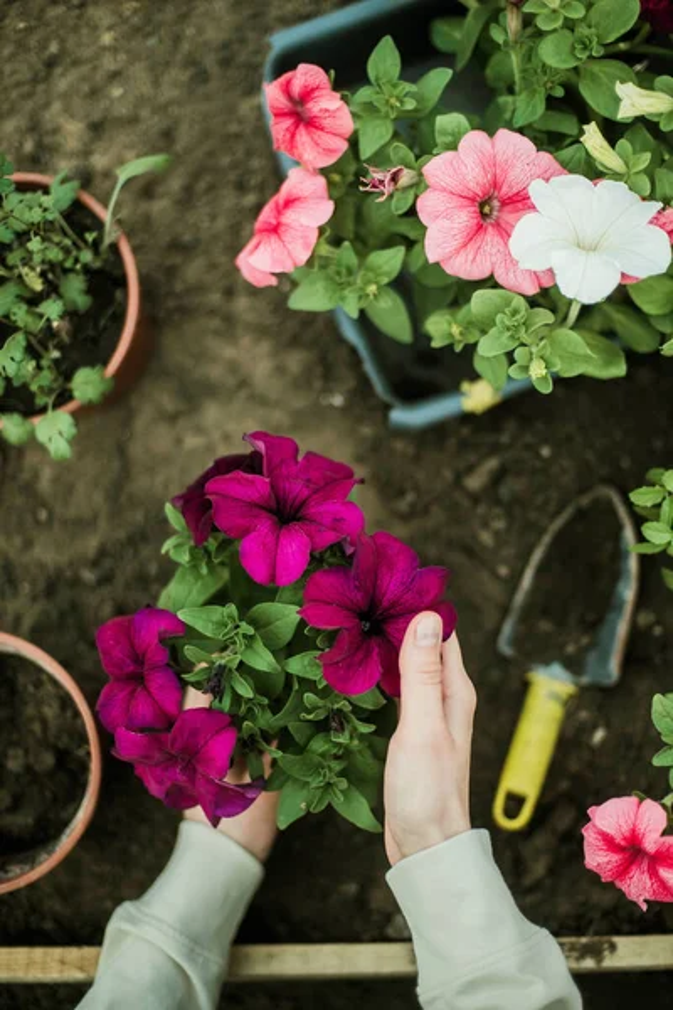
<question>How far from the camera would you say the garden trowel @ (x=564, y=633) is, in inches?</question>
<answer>around 47.6 in</answer>
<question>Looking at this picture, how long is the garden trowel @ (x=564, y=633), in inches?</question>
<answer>around 11.2 in</answer>
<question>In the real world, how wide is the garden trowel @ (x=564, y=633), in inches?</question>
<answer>around 3.8 in</answer>
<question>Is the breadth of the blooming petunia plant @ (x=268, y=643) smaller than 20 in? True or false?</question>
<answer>true</answer>
